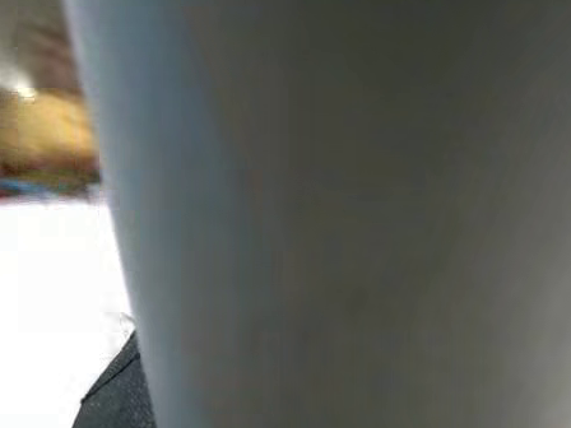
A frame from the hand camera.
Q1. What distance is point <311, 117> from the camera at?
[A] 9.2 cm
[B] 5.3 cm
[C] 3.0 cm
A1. B

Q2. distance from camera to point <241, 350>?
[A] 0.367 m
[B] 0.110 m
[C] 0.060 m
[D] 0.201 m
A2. C

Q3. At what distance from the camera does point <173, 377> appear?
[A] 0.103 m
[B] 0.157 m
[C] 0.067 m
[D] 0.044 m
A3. C

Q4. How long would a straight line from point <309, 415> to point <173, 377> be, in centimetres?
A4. 1.9 cm

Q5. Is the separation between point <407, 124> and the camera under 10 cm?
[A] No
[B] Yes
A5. B

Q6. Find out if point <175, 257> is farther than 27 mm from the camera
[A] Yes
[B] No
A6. A

